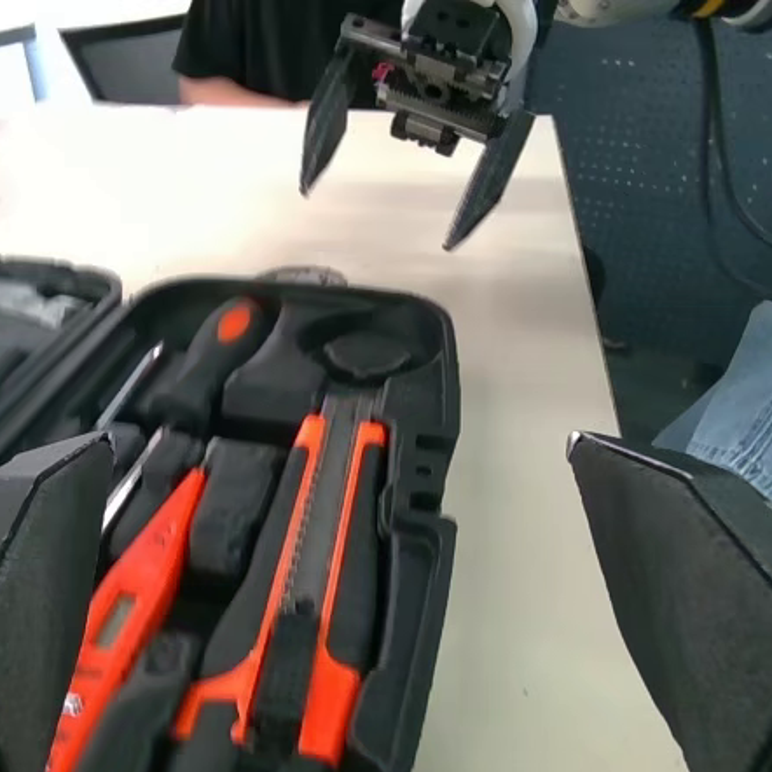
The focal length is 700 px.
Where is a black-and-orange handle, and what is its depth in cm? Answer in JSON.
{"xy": [215, 720], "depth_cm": 15.5}
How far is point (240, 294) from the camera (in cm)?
31.9
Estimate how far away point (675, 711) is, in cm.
7.5
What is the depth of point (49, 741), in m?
0.075
